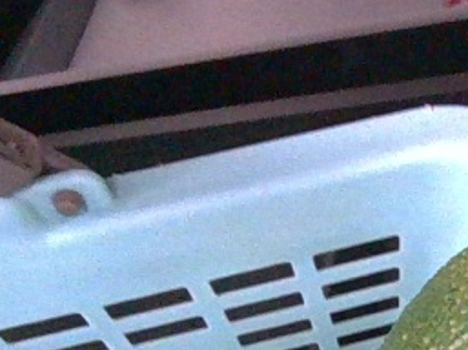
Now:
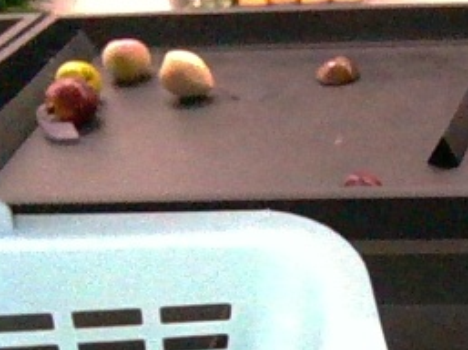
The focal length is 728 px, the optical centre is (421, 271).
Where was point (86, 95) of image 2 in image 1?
out of view
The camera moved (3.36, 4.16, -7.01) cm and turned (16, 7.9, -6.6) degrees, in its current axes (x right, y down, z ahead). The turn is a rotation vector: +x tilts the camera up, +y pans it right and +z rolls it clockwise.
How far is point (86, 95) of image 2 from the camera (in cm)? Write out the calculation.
Match in image 1: out of view, so can't triangulate
Depth: about 120.0 cm
